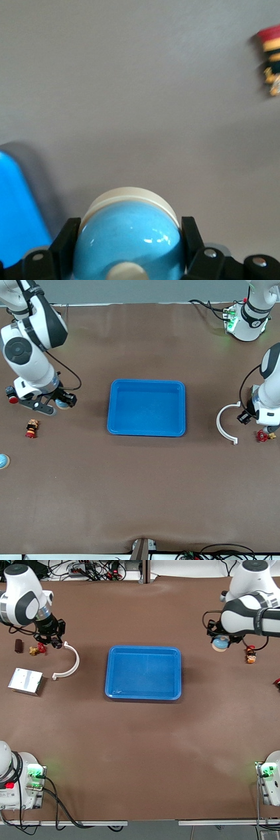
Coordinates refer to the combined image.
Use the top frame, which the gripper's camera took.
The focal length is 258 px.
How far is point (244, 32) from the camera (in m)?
0.307
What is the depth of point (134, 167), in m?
0.332
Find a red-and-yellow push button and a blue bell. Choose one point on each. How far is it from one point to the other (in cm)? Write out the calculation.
Red-and-yellow push button: at (279, 60), depth ≈ 28.9 cm
Blue bell: at (127, 249), depth ≈ 11.4 cm
Difference in the image plane ≈ 20.9 cm
Depth difference = 28.9 − 11.4 = 17.5 cm
Total distance = √(difference in the image plane² + depth difference²) = √(20.9² + 17.5²) = 27.3 cm
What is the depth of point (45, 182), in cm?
33.4
